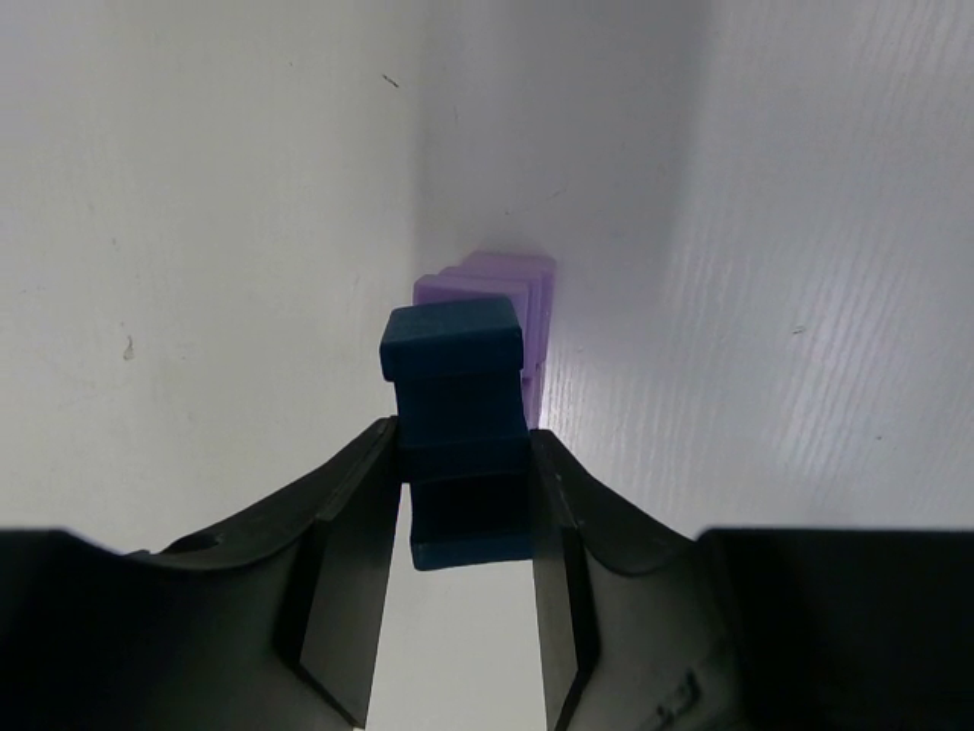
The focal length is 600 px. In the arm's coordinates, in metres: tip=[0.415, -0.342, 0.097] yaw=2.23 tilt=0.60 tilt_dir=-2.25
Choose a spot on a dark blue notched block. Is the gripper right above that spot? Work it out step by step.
Dark blue notched block: at (454, 358)
Where the gripper would land: (462, 438)
Offset right in the image ≈ 0.002 m
Offset up in the image ≈ 0.025 m
Image right, in the arm's axes = (cos(yaw), sin(yaw)) = (cos(2.23), sin(2.23)) = (-0.612, 0.790)
Image up, in the arm's axes = (-sin(yaw), cos(yaw)) = (-0.790, -0.612)
Move = offset right · image right + offset up · image up = 0.002 · (-0.612, 0.790) + 0.025 · (-0.790, -0.612) = (-0.021, -0.014) m
New position = tip + move = (0.415, -0.342) + (-0.021, -0.014) = (0.394, -0.356) m
Length of the move = √((-0.021)² + (-0.014)²) = 0.025 m
Lined up (within 0.02 m)? 0.025 ≥ 0.02, so no
